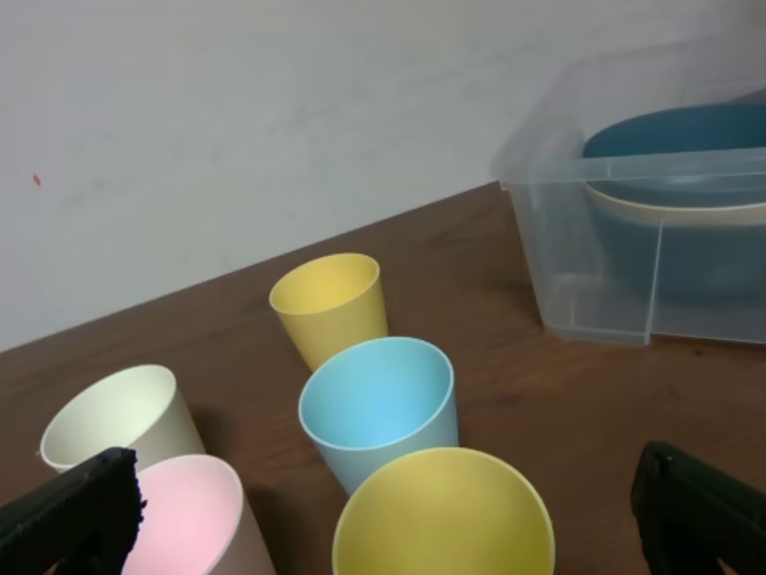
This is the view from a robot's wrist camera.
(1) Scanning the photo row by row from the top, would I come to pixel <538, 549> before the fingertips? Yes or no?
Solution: No.
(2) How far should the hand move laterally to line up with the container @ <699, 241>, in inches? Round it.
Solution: Roughly 7 inches right for the container @ <699, 241>.
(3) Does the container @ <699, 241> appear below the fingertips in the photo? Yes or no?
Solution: No.
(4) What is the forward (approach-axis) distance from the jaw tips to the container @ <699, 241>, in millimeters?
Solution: Around 207 millimeters to go.
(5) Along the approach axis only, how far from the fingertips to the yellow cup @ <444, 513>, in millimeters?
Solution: Close to 87 millimeters.
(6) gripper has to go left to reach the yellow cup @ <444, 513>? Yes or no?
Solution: no
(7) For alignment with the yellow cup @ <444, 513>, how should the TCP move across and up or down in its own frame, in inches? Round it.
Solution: The gripper should go 1 inch right and 4 inches down.
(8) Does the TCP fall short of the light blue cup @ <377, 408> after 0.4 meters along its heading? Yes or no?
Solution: no
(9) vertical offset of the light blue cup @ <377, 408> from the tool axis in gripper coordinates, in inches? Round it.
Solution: Shift 5 inches down.
